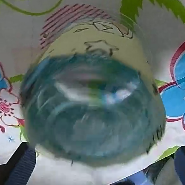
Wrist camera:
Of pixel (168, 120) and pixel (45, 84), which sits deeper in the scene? Pixel (168, 120) is the more distant one.
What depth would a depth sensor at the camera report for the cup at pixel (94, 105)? It's roughly 0.071m from the lens.
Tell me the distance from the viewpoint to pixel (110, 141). Roughly 0.081m.
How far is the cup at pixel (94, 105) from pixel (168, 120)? It's about 0.117m.
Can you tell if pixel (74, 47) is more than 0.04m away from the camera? yep
